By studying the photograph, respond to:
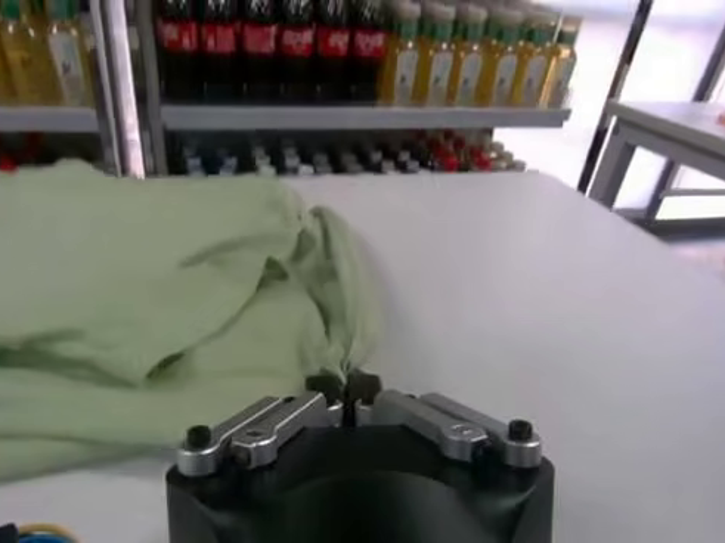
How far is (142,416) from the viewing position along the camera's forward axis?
229mm

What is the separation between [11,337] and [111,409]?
2.97 inches

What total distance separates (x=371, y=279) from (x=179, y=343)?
0.449ft

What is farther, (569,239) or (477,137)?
(477,137)

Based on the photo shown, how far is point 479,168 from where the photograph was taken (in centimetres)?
113.2

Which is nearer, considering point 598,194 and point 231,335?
point 231,335

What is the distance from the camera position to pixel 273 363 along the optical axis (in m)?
0.261

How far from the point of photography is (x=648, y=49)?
6.043 feet

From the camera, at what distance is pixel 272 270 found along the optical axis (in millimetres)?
309

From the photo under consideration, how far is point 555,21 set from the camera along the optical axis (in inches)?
41.24

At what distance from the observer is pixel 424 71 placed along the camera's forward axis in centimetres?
100.1

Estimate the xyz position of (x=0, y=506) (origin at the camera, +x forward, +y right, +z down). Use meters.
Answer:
(0.167, -0.131, 0.085)

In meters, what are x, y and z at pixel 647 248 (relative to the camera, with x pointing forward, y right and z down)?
(0.418, 0.235, -0.019)

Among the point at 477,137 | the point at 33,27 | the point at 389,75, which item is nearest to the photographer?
the point at 33,27

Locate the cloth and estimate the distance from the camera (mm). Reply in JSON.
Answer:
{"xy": [107, 310], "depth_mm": 261}

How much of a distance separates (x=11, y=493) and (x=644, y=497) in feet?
0.825

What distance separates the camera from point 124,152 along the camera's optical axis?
774 mm

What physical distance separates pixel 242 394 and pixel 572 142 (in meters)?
1.850
